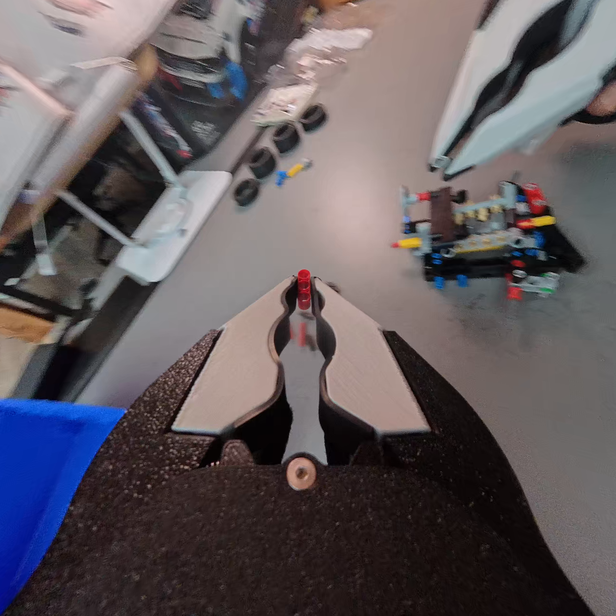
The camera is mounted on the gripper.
> Am I right that point (495, 493) is closer to the camera than the partly built toy-brick assembly located at (483, 238), or not? Reply YES or NO.
YES
> Tell me how far it is between the partly built toy-brick assembly located at (483, 238) and point (421, 426).
Approx. 0.170 m
> Is point (572, 52) located more distant from the camera compared to point (358, 420)? Reply YES or NO.
YES
> checking depth order, point (223, 257) or point (183, 157) nearer the camera?
Point (223, 257)
> At what distance from the camera does point (421, 426) appear?
Approx. 0.065 m
> Are the camera and point (600, 301) separated by more than 0.11 m? Reply YES or NO.
YES
> Let me check the distance from point (572, 52) to point (600, 301).
Approx. 0.141 m
